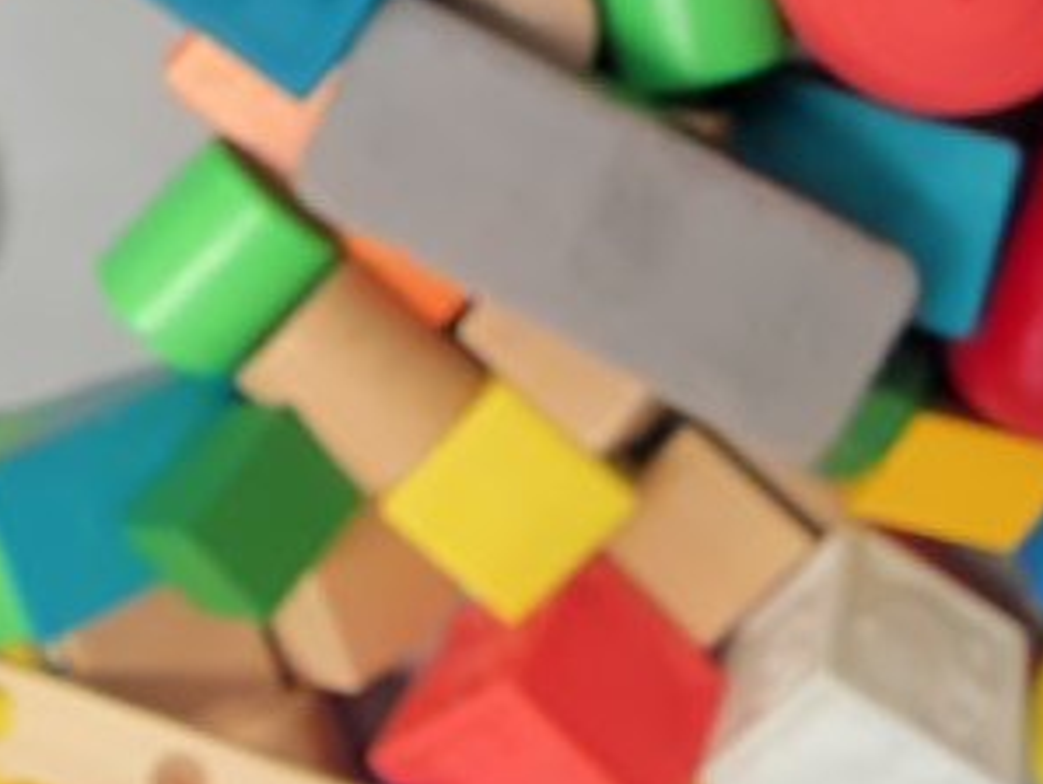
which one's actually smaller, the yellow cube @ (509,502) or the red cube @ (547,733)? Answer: yellow cube
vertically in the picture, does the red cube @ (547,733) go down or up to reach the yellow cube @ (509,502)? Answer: up
